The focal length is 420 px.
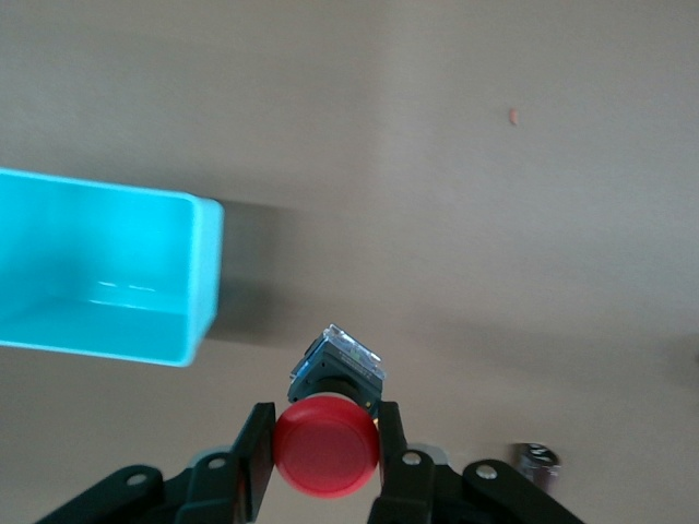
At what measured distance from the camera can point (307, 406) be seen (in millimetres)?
141

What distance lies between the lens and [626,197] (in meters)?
0.318

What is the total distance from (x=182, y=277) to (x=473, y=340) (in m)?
0.234

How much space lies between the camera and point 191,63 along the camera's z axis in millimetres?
296

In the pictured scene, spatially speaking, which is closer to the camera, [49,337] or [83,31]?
[49,337]

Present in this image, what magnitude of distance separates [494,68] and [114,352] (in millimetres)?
320

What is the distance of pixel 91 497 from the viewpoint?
10.1cm

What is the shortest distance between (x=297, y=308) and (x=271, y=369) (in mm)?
57

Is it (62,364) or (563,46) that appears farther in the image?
(62,364)

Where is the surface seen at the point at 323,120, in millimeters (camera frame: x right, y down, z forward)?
(-21, -105, 305)

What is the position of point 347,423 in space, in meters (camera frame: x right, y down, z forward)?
(-0.002, 0.051, 0.138)

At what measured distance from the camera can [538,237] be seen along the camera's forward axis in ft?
1.061

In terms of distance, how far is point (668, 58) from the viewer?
299 millimetres

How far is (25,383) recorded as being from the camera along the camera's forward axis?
344 millimetres

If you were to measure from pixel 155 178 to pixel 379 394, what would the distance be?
0.767 ft

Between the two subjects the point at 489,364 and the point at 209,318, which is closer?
the point at 209,318

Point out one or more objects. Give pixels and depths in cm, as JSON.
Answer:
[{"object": "cyan tray", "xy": [201, 277], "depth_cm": 27.1}, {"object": "red button", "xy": [324, 448], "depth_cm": 13.9}]

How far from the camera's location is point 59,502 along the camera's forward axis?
0.366m
